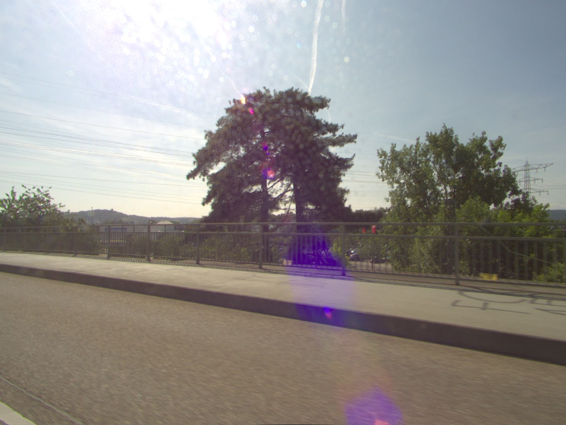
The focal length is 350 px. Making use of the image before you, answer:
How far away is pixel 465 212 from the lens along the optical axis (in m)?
20.4

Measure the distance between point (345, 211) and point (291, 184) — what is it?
3.08 metres

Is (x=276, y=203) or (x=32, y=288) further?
(x=276, y=203)

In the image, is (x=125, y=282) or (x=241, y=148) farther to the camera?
(x=241, y=148)

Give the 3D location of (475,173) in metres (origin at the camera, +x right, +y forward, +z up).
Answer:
(24.15, 42.79, 4.67)

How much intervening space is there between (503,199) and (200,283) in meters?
38.3

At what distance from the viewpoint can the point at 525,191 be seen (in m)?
37.7

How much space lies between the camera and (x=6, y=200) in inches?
1493

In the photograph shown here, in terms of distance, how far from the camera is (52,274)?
9.90m

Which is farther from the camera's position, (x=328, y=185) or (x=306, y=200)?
(x=306, y=200)

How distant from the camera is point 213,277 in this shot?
26.2 feet

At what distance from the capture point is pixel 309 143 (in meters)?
14.5

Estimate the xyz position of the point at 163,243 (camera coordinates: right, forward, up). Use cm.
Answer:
(-410, 1208, -104)

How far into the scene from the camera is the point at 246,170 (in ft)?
50.6

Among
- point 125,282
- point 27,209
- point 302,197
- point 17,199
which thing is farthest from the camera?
point 17,199

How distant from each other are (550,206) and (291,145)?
1684 inches

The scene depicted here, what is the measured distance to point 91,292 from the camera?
765cm

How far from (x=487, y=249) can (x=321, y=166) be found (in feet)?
39.3

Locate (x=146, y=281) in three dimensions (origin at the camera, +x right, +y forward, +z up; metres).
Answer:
(-2.97, 7.62, -1.45)

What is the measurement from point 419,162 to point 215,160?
1202 inches

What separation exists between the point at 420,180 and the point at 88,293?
39.6m

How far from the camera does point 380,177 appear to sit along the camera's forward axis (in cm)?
4758

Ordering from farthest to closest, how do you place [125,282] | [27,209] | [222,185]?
[27,209] > [222,185] > [125,282]
